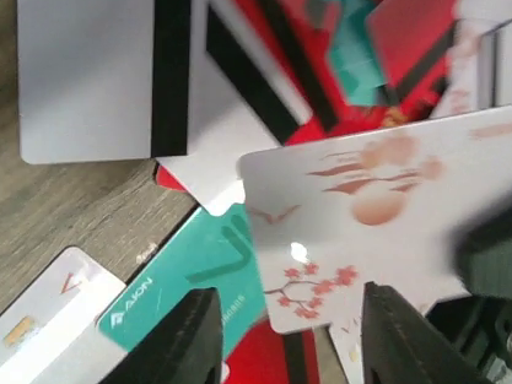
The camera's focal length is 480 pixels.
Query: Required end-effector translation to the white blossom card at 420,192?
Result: right: 2.8 cm; up: 1.7 cm; forward: 1.9 cm
